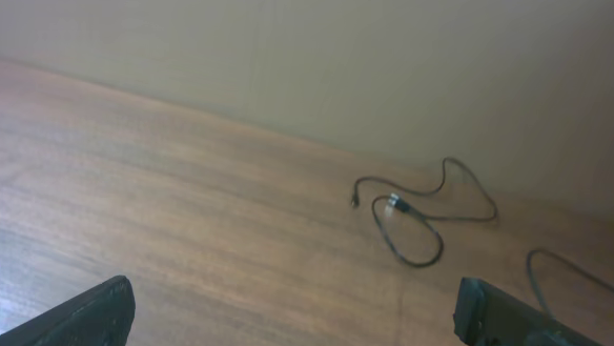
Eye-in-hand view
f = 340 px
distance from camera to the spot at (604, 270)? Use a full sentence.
The spot at (604, 270) appears at a camera distance of 18.3 in.
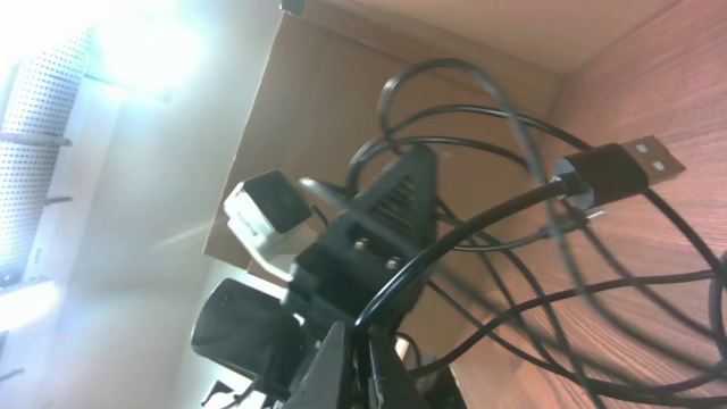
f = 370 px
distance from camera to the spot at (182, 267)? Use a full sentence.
The spot at (182, 267) appears at a camera distance of 97.6 in.
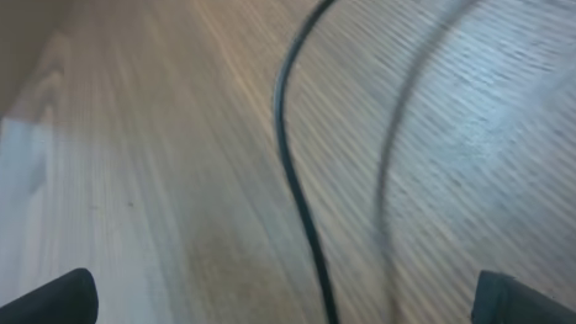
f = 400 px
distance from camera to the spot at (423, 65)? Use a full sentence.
The spot at (423, 65) appears at a camera distance of 5.4 in.
